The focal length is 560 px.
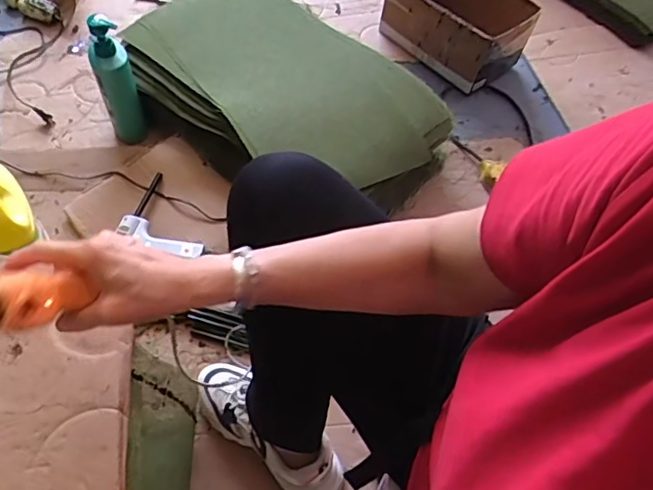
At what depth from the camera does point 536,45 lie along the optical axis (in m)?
1.342

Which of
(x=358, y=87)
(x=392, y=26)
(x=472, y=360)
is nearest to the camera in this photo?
(x=472, y=360)

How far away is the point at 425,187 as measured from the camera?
1.103 metres

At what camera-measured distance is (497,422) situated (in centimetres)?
33.7

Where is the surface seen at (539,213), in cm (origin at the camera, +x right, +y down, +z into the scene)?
(11.9, -1.8, 32.9)

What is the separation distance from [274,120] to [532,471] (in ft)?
2.494

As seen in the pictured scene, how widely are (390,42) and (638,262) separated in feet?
3.723

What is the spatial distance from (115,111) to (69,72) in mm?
247

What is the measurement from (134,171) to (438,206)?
578mm

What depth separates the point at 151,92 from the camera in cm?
104.0

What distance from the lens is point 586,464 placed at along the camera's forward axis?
27.1 centimetres

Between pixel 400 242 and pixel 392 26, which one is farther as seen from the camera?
pixel 392 26

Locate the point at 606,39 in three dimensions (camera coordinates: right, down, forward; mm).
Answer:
(654, -483, 1401)

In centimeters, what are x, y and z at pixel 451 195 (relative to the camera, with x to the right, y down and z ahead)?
(23.9, -9.5, 111.2)

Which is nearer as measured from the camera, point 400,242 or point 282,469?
point 400,242

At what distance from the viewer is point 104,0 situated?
1.324 metres

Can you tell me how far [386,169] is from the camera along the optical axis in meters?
0.969

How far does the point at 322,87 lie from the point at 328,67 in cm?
5.1

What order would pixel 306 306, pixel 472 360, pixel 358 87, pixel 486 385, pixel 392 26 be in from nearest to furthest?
pixel 486 385 → pixel 472 360 → pixel 306 306 → pixel 358 87 → pixel 392 26

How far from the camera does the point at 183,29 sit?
1083 mm

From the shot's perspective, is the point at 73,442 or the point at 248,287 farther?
the point at 73,442

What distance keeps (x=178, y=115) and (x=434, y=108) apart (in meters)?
0.466

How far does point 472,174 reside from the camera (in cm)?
113.8
